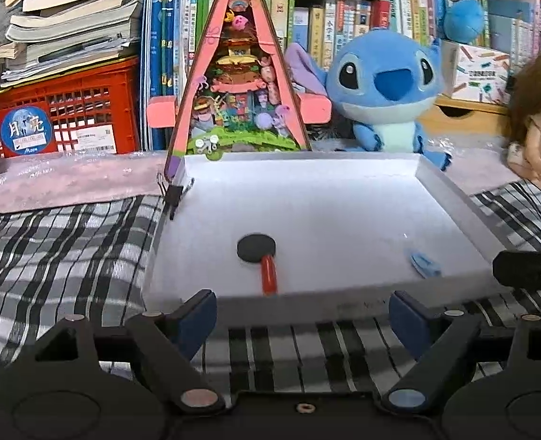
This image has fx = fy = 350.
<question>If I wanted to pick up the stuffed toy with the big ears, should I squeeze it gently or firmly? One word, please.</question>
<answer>Gently</answer>
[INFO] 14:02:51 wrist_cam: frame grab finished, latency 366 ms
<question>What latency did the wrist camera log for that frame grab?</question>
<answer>The logged latency was 366 ms.</answer>
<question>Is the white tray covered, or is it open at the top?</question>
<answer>The white tray is open at the top.</answer>
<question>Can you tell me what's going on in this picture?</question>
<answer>A robot gripper faces a shallow white tray holding a few small items on a checked cloth, with toys, books and a stack of papers behind it.</answer>
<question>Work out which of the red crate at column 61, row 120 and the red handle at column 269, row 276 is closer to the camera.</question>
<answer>red handle</answer>
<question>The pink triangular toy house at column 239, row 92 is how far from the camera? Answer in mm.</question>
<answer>382</answer>
